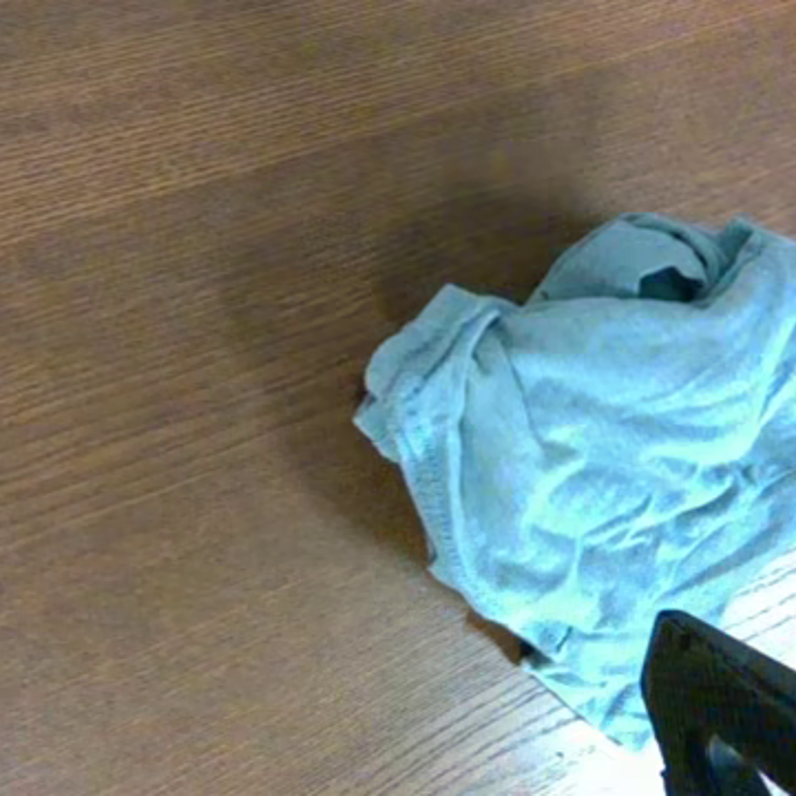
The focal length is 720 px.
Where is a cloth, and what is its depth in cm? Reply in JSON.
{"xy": [622, 423], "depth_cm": 23.4}
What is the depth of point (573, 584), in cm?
24.9
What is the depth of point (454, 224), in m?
0.301
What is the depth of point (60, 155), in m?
0.264
